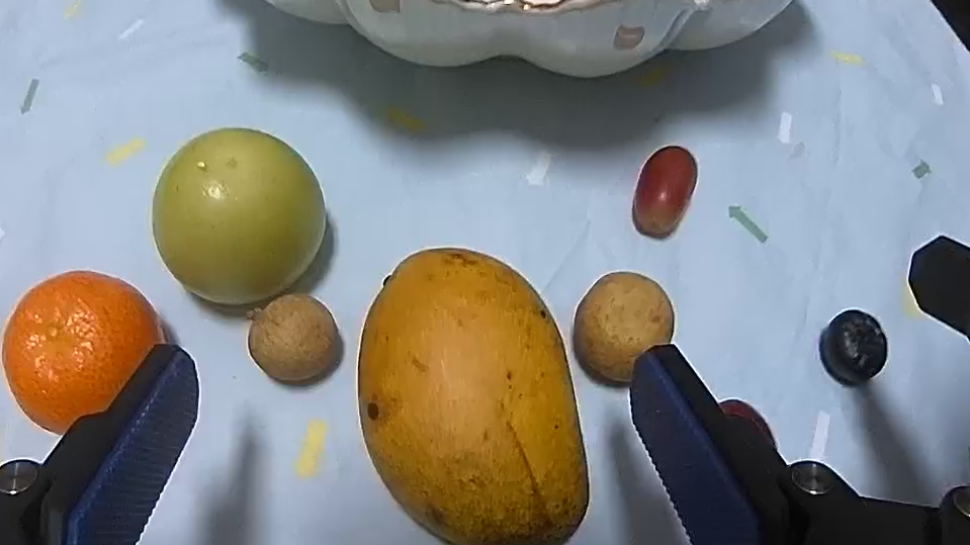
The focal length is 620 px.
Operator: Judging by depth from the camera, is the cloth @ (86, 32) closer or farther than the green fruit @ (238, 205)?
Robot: farther
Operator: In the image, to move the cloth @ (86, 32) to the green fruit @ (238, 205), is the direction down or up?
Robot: down
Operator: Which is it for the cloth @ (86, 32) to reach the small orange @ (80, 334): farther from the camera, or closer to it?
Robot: closer
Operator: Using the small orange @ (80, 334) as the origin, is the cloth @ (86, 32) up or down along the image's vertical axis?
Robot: up
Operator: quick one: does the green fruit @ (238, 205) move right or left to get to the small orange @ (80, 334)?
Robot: left
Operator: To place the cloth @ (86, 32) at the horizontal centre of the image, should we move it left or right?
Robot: right
